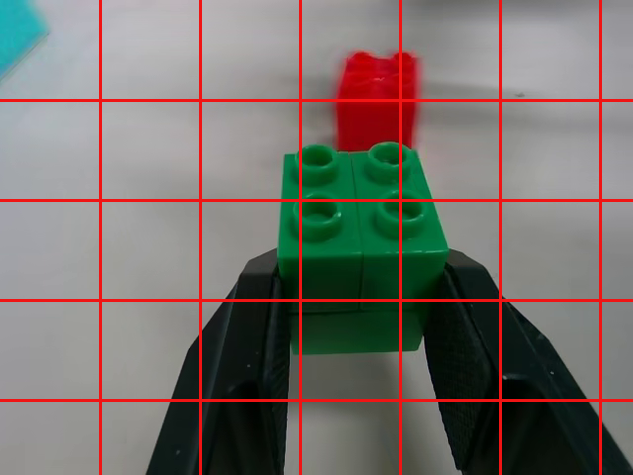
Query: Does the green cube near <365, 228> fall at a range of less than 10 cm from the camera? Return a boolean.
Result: true
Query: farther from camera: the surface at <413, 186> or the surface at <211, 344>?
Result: surface at <413, 186>
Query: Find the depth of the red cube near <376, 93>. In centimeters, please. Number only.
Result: 14.1
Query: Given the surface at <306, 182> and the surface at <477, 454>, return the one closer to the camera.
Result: surface at <477, 454>
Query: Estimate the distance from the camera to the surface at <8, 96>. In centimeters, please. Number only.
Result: 22.3
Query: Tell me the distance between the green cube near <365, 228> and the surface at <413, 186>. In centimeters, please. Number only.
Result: 1.7
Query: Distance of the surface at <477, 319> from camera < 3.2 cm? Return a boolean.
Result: false
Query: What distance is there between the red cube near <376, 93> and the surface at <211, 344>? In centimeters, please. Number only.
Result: 11.1
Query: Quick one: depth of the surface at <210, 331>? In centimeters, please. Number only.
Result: 6.8
